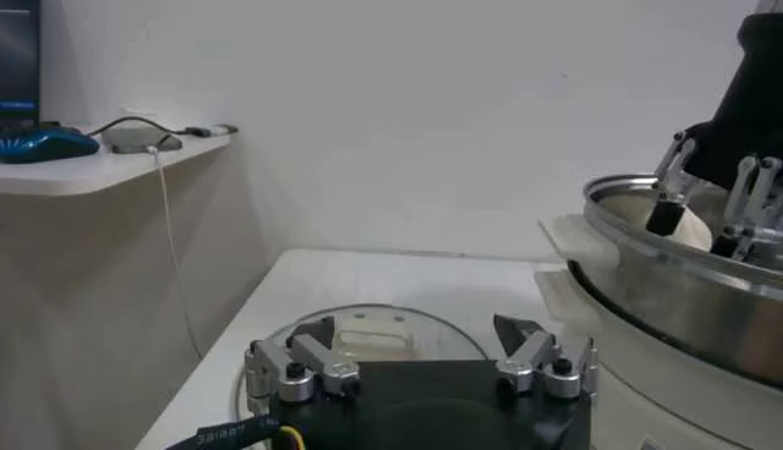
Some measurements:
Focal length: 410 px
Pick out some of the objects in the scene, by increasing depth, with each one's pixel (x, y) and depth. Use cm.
1. metal steamer pot: [724, 313]; 24.8 cm
2. white cable: [239, 378]; 43.6 cm
3. blue computer mouse: [53, 143]; 45.1 cm

